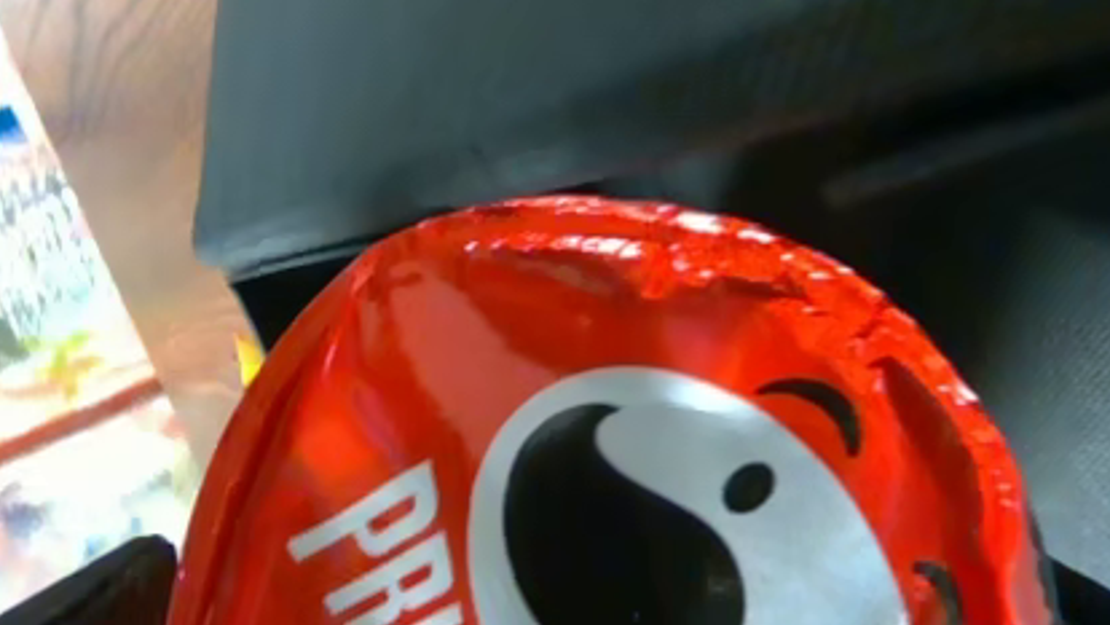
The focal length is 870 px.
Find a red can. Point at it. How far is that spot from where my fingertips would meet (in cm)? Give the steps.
Where the fingertips would meet: at (550, 603), depth ≈ 9.5 cm
Red can: at (609, 524), depth ≈ 7.9 cm
Ahead = object depth - fingertip depth = 7.9 - 9.5 = -1.6 cm
Right of the fingertips ≈ 0.5 cm
Down from the fingertips ≈ -1.3 cm
Total distance = √(ahead² + right² + down²) = √((-1.6)² + 0.5² + (-1.3)²) = 2.1 cm
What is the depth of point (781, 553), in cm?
7.6
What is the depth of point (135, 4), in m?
0.379
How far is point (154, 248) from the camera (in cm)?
54.6
